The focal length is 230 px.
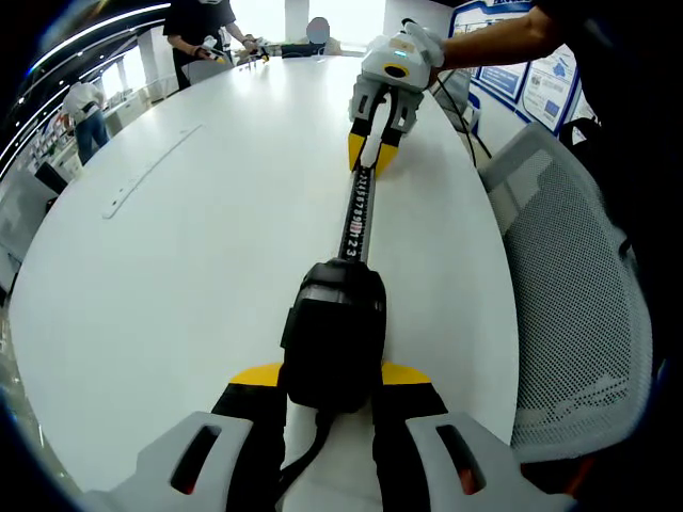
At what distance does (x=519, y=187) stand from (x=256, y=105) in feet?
1.93

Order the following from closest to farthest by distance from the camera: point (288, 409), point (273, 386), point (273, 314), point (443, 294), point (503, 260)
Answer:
point (273, 386) < point (288, 409) < point (273, 314) < point (443, 294) < point (503, 260)

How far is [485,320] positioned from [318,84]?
0.75 meters

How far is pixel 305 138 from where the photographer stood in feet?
1.09

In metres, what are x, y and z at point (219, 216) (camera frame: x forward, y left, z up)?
(0.230, 0.135, 0.050)

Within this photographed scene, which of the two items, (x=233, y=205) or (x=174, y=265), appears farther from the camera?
(x=233, y=205)

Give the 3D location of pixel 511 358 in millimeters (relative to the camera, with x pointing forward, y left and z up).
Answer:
(162, -178, -101)

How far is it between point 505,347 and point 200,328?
291 millimetres

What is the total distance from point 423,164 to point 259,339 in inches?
12.82

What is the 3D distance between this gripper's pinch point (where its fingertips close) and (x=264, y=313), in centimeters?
9.0

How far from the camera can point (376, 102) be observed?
23.4 cm

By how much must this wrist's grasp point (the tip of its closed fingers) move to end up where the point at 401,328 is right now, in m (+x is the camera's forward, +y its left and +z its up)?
(0.063, -0.050, 0.001)

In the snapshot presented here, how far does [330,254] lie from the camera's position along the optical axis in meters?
0.21

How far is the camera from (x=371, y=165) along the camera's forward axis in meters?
0.28

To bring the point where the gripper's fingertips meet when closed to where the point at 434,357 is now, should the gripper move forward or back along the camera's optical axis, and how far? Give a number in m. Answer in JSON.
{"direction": "forward", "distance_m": 0.050}

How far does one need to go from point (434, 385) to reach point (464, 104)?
234.3cm

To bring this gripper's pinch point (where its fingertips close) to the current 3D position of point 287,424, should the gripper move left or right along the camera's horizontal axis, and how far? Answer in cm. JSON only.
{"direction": "left", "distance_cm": 4.0}

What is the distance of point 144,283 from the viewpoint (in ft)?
0.58

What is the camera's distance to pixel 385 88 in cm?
22.2

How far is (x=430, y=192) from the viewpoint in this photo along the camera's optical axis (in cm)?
27.7

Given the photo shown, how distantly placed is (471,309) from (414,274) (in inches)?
2.74

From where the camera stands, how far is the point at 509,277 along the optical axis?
0.21 metres

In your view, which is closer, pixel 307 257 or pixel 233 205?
pixel 307 257

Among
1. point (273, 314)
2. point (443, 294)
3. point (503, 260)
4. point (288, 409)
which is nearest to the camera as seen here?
point (288, 409)

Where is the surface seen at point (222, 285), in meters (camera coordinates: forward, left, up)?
(0.186, 0.104, -0.023)

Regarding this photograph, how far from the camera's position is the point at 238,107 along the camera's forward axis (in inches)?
17.00

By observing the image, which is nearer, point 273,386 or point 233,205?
point 273,386
